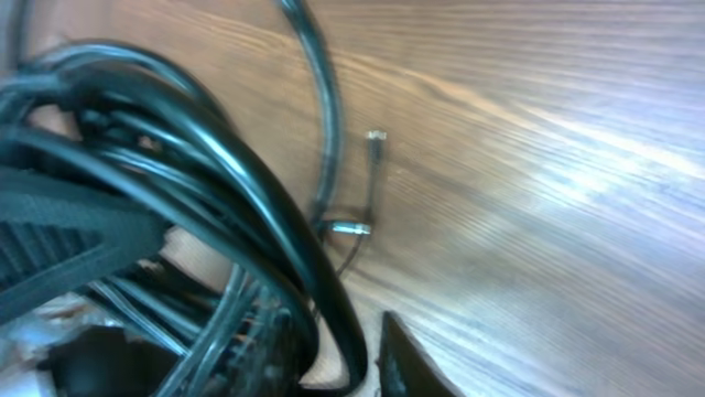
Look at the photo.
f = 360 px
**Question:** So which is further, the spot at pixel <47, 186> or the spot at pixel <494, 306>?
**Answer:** Checking the spot at pixel <47, 186> against the spot at pixel <494, 306>, the farther from the camera turns out to be the spot at pixel <494, 306>.

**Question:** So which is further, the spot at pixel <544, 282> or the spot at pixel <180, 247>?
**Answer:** Checking the spot at pixel <544, 282> against the spot at pixel <180, 247>, the farther from the camera turns out to be the spot at pixel <180, 247>.

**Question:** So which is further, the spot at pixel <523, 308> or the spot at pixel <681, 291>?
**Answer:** Checking the spot at pixel <523, 308> against the spot at pixel <681, 291>, the farther from the camera turns out to be the spot at pixel <523, 308>.

